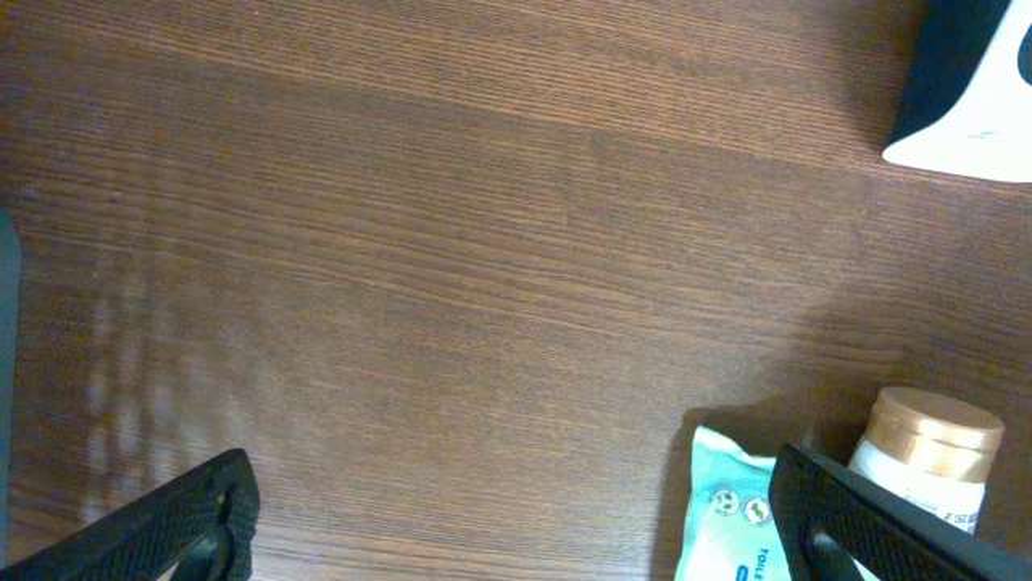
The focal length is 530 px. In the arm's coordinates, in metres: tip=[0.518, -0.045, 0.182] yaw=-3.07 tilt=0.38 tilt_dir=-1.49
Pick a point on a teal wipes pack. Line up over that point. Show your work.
Teal wipes pack: pixel (732, 541)
Spot straight below the gripper: (516, 325)
Offset right in the picture ≈ 0.111 m
Offset up in the picture ≈ -0.105 m
Picture right, in the arm's axes = (cos(yaw), sin(yaw)) = (cos(-3.07), sin(-3.07)) = (-0.997, -0.072)
Picture up, in the arm's axes = (-sin(yaw), cos(yaw)) = (0.072, -0.997)
Move = offset right × picture right + offset up × picture up = 0.111 × (-0.997, -0.072) + (-0.105) × (0.072, -0.997) = (-0.118, 0.097) m
Goal = tip + move = (0.518, -0.045) + (-0.118, 0.097) = (0.400, 0.052) m
Distance to move = √((-0.118)² + 0.097²) = 0.153 m
Lined up before moving (within 0.02 m)? 0.153 ≥ 0.02, so no
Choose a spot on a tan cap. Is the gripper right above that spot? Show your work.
Tan cap: pixel (940, 434)
Spot straight below the gripper: (516, 325)
Offset right in the picture ≈ 0.195 m
Offset up in the picture ≈ -0.042 m
Picture right, in the arm's axes = (cos(yaw), sin(yaw)) = (cos(-3.07), sin(-3.07)) = (-0.997, -0.072)
Picture up, in the arm's axes = (-sin(yaw), cos(yaw)) = (0.072, -0.997)
Move = offset right × picture right + offset up × picture up = 0.195 × (-0.997, -0.072) + (-0.042) × (0.072, -0.997) = (-0.197, 0.028) m
Goal = tip + move = (0.518, -0.045) + (-0.197, 0.028) = (0.321, -0.017) m
Distance to move = √((-0.197)² + 0.028²) = 0.199 m
Lined up (within 0.02 m)? 0.199 ≥ 0.02, so no
